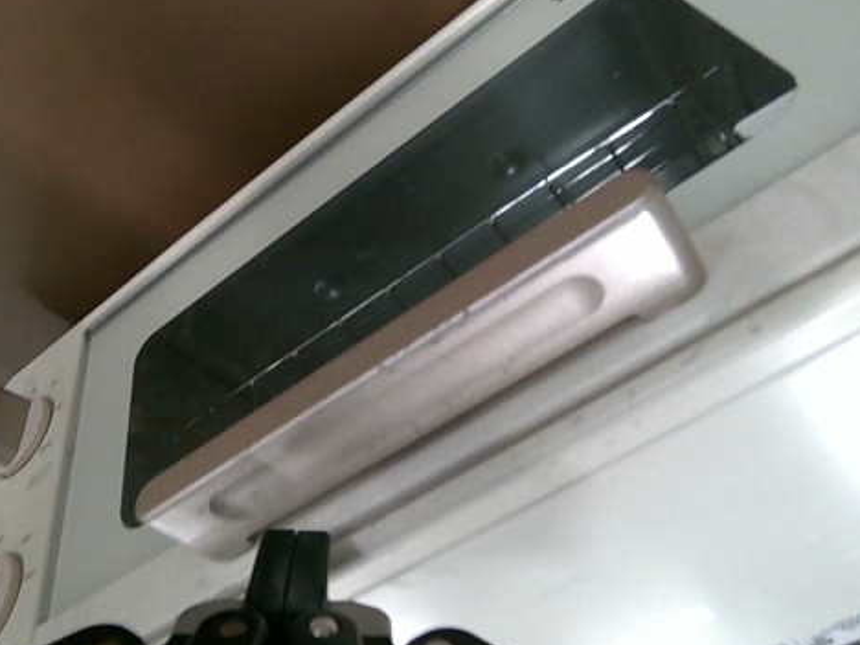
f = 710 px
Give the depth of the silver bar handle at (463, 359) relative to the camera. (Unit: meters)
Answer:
0.144 m
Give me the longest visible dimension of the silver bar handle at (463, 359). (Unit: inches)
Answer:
5.2 in
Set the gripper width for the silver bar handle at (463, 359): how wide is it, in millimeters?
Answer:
26 mm
